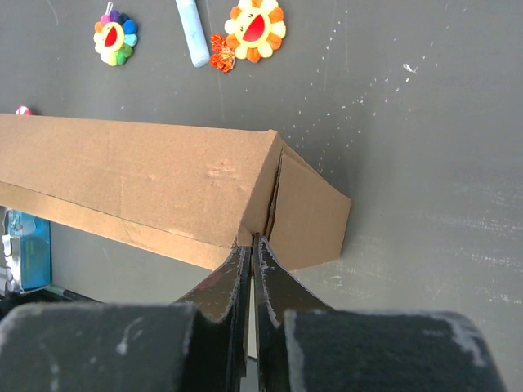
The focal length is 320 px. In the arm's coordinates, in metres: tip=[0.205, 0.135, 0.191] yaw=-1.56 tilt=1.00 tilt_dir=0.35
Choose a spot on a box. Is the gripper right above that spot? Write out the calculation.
Box: at (185, 193)
Spot straight below the gripper: (275, 238)
Offset right in the picture: about -0.026 m
Offset up in the picture: about 0.022 m
Picture right, in the arm's axes = (cos(yaw), sin(yaw)) = (cos(-1.56), sin(-1.56)) = (0.011, -1.000)
Picture up, in the arm's axes = (-sin(yaw), cos(yaw)) = (1.000, 0.011)
Move = offset right * picture right + offset up * picture up = -0.026 * (0.011, -1.000) + 0.022 * (1.000, 0.011) = (0.022, 0.026) m
Target = tip + move = (0.205, 0.135) + (0.022, 0.026) = (0.227, 0.161) m
Length of the move = sqrt(0.022^2 + 0.026^2) = 0.034 m
Lined up (within 0.02 m)? 0.034 >= 0.02, so no
